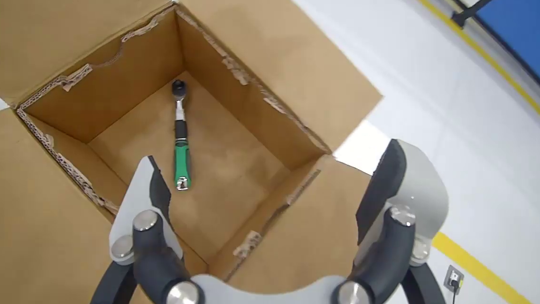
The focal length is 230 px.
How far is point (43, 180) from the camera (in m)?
0.22
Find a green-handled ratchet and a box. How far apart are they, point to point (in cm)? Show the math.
Green-handled ratchet: pixel (179, 86), depth ≈ 41.7 cm
Box: pixel (86, 43), depth ≈ 26.2 cm
Gap across the image ≈ 5.2 cm
Depth gap = 41.7 - 26.2 = 15.5 cm
Straight-line distance = √(gap across the image² + depth gap²) = √(5.2² + 15.5²) = 16.3 cm
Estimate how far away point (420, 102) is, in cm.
141.7
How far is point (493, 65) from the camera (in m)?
1.80
